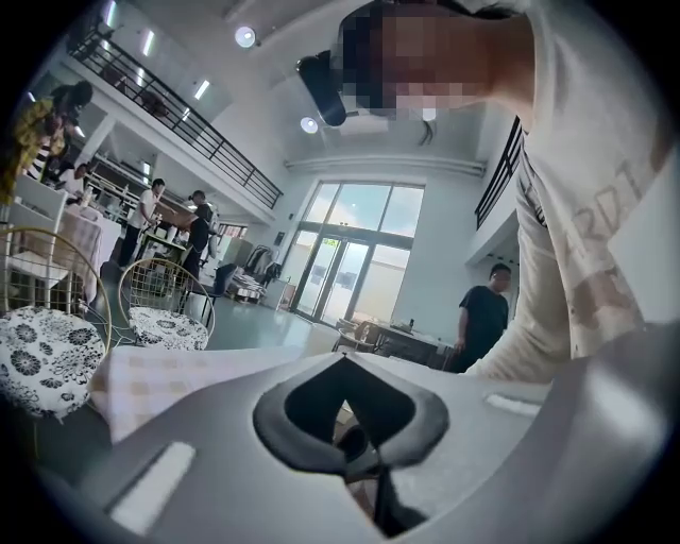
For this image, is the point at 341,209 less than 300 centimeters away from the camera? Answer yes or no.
no

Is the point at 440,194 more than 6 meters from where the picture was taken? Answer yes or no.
no

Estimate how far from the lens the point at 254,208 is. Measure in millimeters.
It's 4304 millimeters away.

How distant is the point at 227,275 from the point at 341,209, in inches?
roughly 143 inches

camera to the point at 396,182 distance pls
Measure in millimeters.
3946 millimeters or so.

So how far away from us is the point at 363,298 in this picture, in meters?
It's roughly 3.64 meters from the lens.

